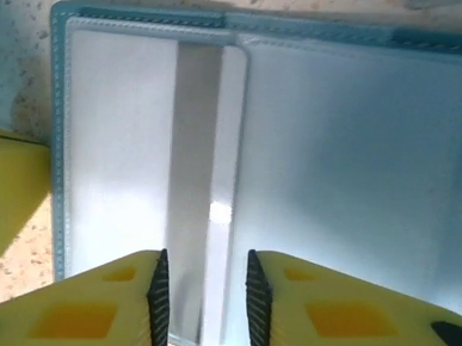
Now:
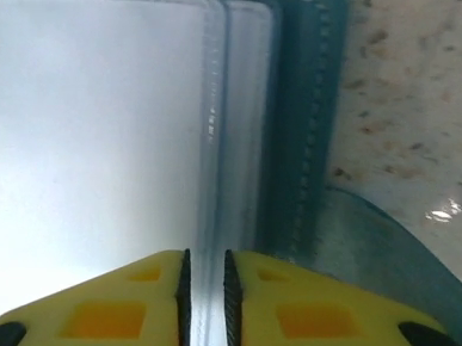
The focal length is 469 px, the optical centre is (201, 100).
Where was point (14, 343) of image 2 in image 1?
on the gripper
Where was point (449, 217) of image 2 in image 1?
out of view
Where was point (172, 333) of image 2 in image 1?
on the gripper
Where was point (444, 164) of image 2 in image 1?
out of view
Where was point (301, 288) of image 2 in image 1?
on the gripper
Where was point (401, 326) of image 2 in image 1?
on the gripper
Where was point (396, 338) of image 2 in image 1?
on the gripper
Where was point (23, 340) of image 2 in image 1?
on the gripper
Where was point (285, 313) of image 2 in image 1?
on the gripper
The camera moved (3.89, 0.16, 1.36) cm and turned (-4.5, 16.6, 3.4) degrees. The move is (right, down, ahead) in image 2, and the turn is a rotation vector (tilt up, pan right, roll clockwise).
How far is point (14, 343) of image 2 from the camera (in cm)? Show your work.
Match in image 1: it moves with the camera, so can't triangulate
Estimated depth ≈ 5.9 cm
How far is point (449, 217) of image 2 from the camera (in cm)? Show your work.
Match in image 1: out of view, so can't triangulate
Estimated depth ≈ 9.5 cm
